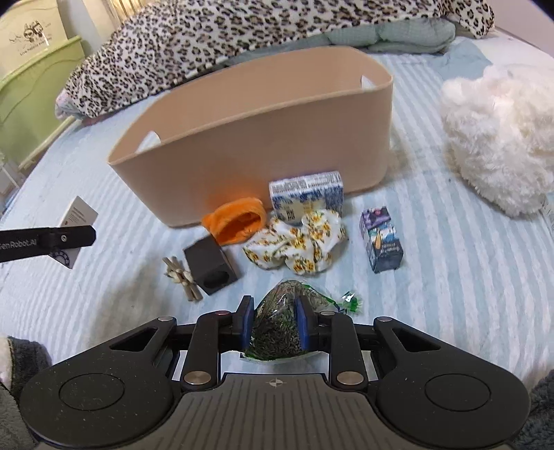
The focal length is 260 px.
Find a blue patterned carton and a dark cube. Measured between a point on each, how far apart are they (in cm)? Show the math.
Blue patterned carton: at (306, 199), depth: about 22.2 cm
Dark cube: at (210, 265), depth: about 21.5 cm
Gap across the image: about 10.0 cm
Depth gap = 22.2 - 21.5 = 0.7 cm
Distance = sqrt(gap across the image^2 + depth gap^2) = sqrt(10.0^2 + 0.7^2) = 10.0 cm
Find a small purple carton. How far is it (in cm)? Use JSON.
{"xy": [381, 242], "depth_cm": 19.6}
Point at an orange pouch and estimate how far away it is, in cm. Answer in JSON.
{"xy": [237, 225], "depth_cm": 24.9}
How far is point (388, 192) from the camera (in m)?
0.25
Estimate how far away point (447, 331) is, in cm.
16.2
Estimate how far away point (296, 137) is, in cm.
19.4
